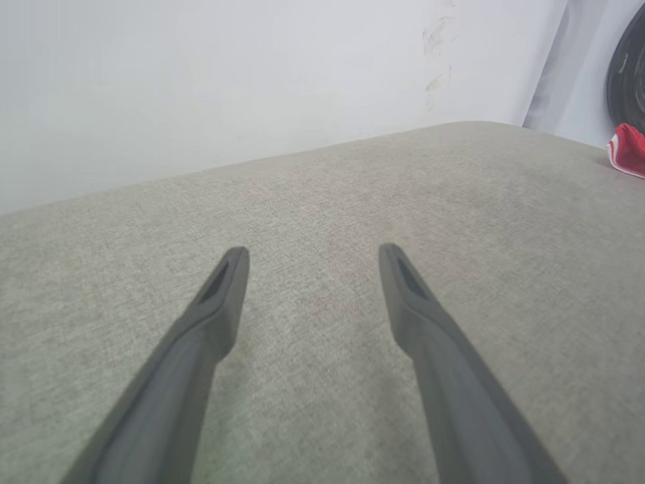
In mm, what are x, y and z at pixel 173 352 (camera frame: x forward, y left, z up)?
(70, 31, -23)

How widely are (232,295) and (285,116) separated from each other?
1.574ft

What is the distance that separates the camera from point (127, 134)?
15.83 inches

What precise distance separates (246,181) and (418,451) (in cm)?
22.5

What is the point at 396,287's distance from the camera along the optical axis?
0.087 meters

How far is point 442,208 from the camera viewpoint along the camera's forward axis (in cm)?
24.0

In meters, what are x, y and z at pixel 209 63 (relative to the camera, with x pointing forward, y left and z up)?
(0.419, 0.146, 0.232)

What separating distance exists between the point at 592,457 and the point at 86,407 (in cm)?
17.2

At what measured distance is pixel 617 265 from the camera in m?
0.195

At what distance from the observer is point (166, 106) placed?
414 mm

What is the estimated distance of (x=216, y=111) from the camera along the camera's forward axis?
451 mm

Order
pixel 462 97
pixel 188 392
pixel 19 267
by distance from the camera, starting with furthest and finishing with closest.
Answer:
1. pixel 462 97
2. pixel 19 267
3. pixel 188 392

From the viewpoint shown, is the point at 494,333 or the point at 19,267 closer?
the point at 494,333

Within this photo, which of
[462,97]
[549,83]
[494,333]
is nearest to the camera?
[494,333]

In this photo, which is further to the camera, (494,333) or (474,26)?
(474,26)

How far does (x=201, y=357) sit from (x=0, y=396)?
0.099 metres

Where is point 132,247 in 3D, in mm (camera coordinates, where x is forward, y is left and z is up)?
(189, 108, -3)

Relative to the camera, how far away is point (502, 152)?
1.207ft

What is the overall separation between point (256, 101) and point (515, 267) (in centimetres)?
42.0

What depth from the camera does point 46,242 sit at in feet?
0.629

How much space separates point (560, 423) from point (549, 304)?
0.067 m

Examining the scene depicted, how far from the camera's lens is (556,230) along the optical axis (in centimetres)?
22.4

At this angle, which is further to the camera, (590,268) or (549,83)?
(549,83)
